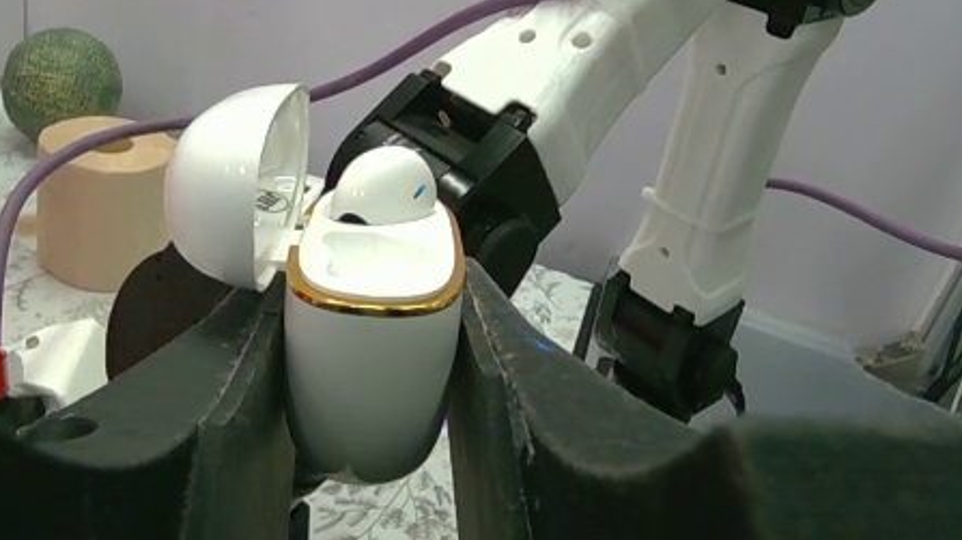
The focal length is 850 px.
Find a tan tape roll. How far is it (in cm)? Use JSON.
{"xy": [100, 209], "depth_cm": 63.6}
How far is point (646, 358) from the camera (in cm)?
53.4
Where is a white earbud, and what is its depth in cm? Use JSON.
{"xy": [386, 188], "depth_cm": 12.5}
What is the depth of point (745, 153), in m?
0.461
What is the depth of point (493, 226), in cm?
30.3
